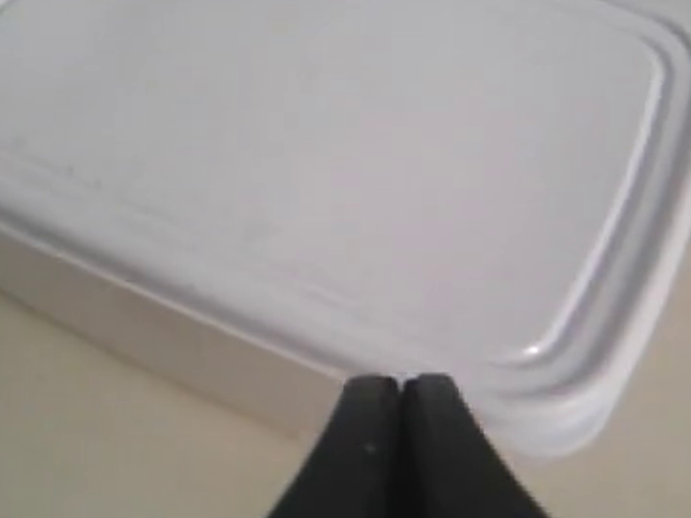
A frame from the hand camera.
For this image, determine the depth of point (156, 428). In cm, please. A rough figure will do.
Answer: roughly 23 centimetres
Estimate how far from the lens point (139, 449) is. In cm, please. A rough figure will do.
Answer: roughly 23 centimetres
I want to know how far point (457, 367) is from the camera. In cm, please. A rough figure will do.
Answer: roughly 19 centimetres
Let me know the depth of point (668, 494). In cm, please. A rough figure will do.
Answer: roughly 23 centimetres
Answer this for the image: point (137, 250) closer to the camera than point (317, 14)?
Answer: yes
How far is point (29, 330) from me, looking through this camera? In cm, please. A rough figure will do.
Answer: roughly 25 centimetres
